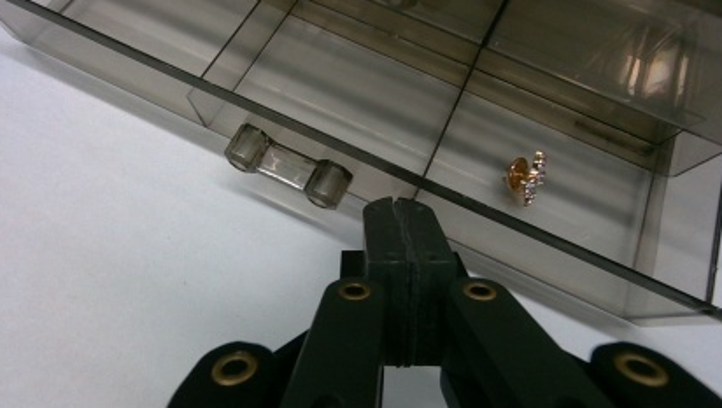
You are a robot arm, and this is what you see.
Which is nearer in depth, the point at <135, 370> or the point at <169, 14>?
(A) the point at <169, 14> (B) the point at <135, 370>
(B) the point at <135, 370>

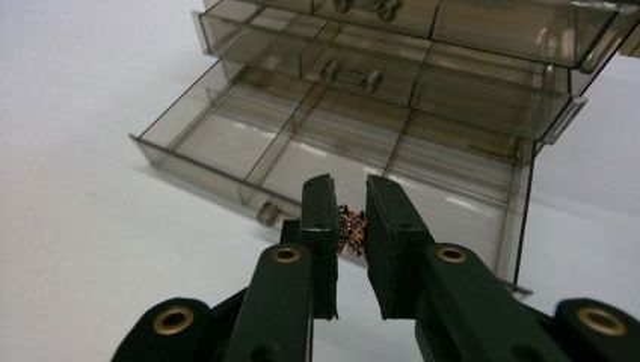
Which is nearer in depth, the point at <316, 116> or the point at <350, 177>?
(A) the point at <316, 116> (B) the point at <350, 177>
(B) the point at <350, 177>

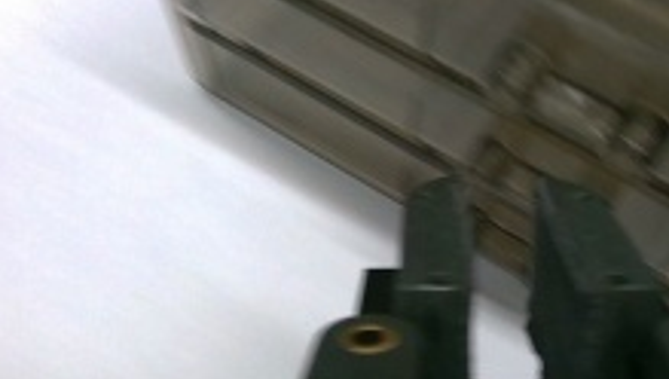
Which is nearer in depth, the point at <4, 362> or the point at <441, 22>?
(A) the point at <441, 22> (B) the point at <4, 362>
(A) the point at <441, 22>

